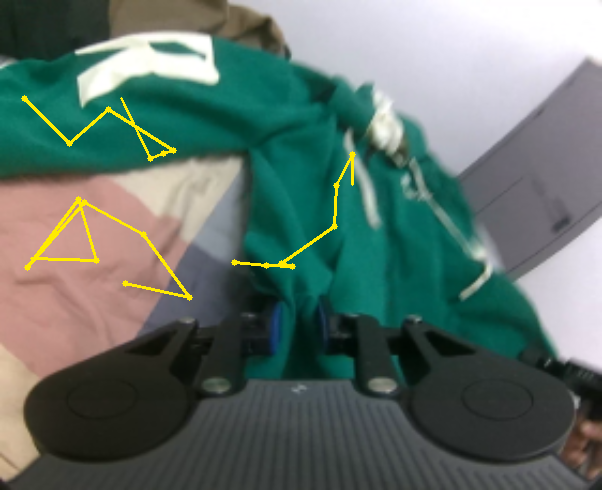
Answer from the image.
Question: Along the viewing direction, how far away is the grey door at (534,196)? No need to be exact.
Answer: 121 centimetres

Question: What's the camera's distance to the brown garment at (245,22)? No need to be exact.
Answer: 40 centimetres

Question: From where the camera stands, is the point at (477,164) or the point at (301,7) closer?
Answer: the point at (301,7)

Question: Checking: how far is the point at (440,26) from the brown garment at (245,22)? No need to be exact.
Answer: 136 centimetres

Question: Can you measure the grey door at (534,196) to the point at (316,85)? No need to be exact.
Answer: 154 centimetres

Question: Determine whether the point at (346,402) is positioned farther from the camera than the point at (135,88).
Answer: no

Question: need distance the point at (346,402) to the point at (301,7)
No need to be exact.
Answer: 168 centimetres

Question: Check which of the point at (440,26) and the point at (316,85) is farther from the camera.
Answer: the point at (440,26)

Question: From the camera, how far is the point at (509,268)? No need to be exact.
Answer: 121 centimetres

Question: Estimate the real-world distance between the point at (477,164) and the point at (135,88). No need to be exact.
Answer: 209 centimetres

